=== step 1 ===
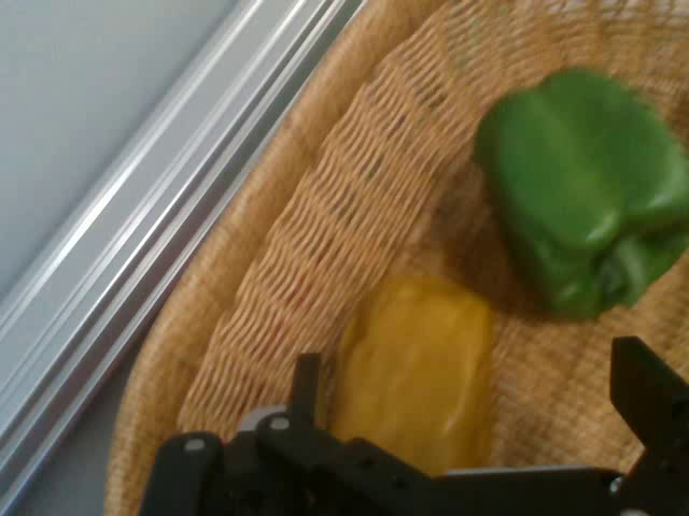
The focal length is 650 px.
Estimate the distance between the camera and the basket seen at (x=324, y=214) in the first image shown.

It's 27.1 centimetres away.

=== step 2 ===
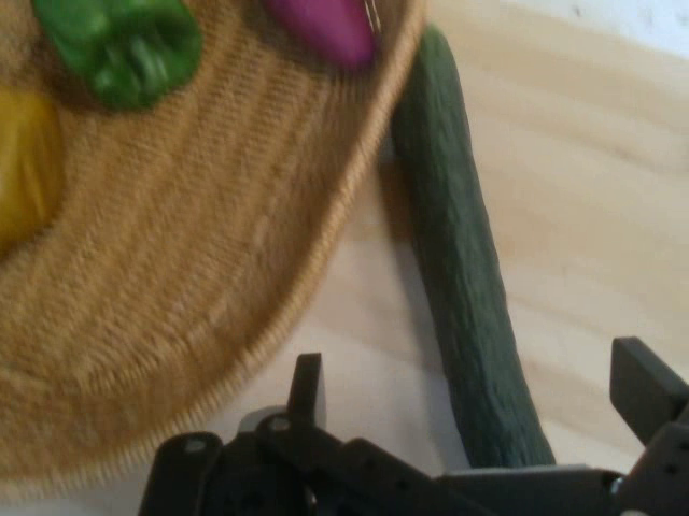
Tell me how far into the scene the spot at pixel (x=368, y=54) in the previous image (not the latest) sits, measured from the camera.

About 27.0 centimetres from the camera.

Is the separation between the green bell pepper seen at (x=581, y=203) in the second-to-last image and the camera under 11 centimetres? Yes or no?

No.

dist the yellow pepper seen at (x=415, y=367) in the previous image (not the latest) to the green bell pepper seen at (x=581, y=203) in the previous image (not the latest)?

7.9 centimetres or so.

